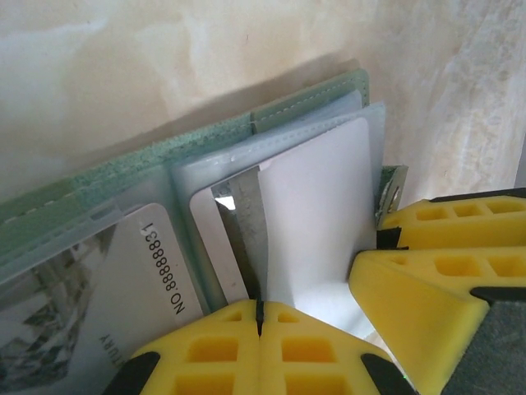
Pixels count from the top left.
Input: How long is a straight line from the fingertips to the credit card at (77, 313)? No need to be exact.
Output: 5cm
